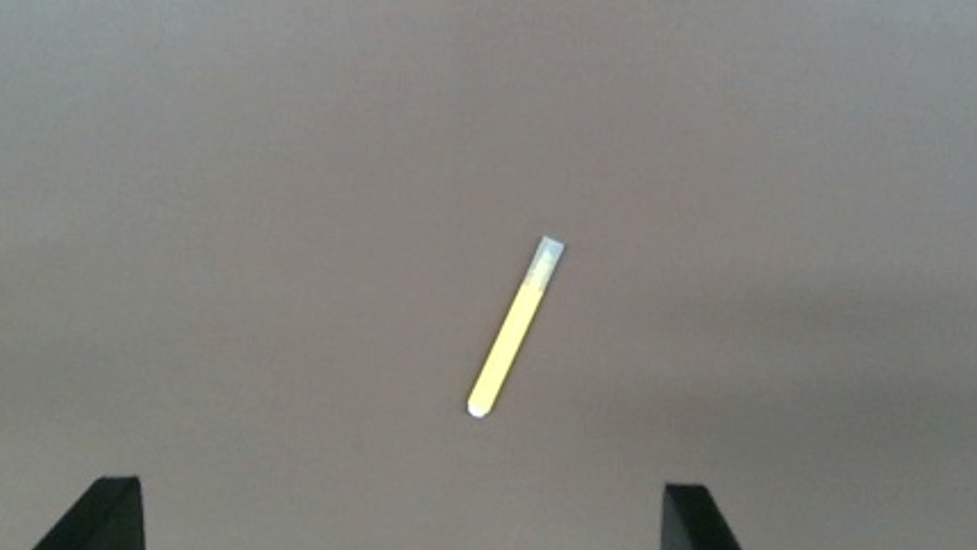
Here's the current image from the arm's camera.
Given the gripper's current pointing direction, how far ahead of the fingertips is the yellow pen at (516, 326) in millimeters? Answer: 425 millimetres
Quick one: is the yellow pen at (516, 326) leftward of the tool tip? Answer: no
